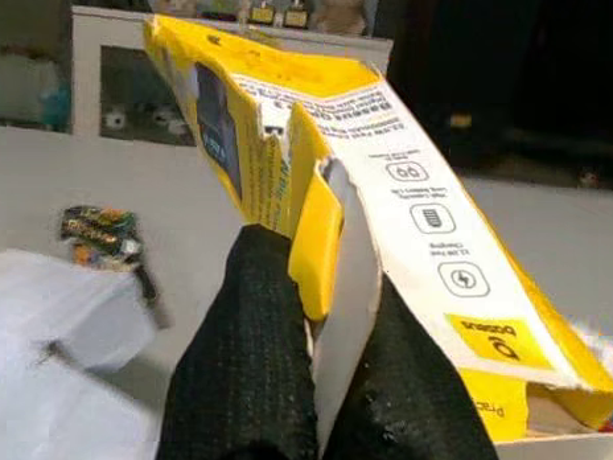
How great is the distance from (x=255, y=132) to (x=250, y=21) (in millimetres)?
1467

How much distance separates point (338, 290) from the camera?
7.0cm

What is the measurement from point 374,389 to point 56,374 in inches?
6.71

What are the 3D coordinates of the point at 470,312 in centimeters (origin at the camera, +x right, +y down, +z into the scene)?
(3.7, 1.8, 12.5)

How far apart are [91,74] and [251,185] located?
1.080 m

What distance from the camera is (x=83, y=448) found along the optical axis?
17.6 centimetres

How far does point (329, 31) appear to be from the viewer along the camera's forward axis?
58.77 inches

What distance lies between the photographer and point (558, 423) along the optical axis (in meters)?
0.109

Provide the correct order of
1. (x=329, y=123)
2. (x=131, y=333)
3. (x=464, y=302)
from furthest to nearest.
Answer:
(x=131, y=333)
(x=329, y=123)
(x=464, y=302)

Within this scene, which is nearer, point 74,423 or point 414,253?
point 414,253

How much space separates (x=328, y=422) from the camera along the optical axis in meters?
0.065

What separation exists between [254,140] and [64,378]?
0.127 m

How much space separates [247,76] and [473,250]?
0.085 meters

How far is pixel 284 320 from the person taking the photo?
65 millimetres

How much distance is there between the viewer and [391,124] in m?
0.174

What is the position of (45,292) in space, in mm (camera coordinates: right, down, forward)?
(-122, 30, 242)

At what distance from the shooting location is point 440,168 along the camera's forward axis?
0.531 ft

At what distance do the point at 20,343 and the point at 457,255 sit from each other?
0.561ft

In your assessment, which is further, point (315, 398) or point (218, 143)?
point (218, 143)

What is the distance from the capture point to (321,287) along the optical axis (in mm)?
70

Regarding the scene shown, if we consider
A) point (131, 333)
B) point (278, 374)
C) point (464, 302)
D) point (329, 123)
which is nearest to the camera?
point (278, 374)

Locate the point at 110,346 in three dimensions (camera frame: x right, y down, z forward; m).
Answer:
(-0.082, 0.049, 0.220)

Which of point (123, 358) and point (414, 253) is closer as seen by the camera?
point (414, 253)
